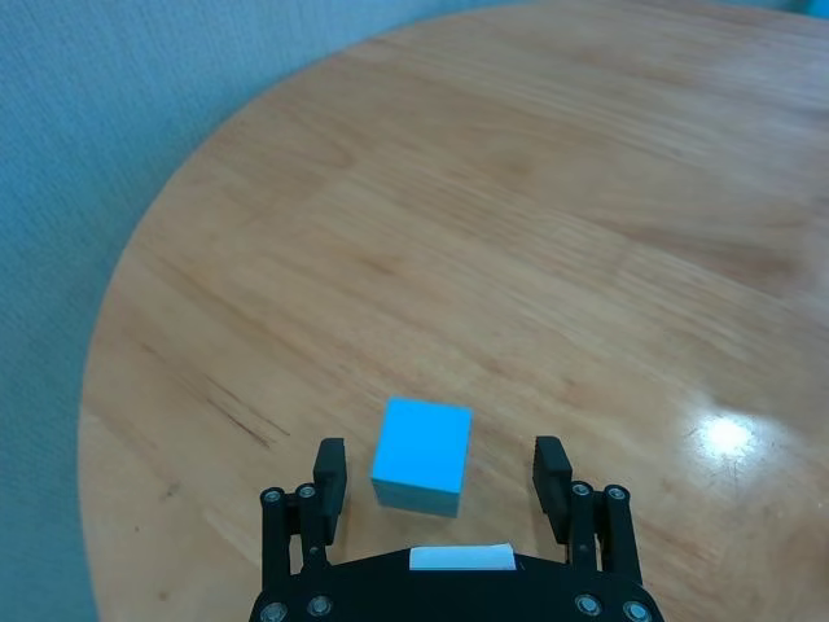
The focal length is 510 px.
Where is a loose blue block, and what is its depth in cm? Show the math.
Location: (424, 454)
Edges: (412, 510), (429, 401)
Span in pixels = √((429 − 412)² + (510 − 401)²) = 110 px
Physical span ≈ 4.0 cm
Depth = focal length × physical span / span in pixels = 510 × 4.0 / 110 = 18.5 cm
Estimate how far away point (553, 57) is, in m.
0.381
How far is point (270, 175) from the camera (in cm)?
31.3
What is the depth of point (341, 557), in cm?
17.9
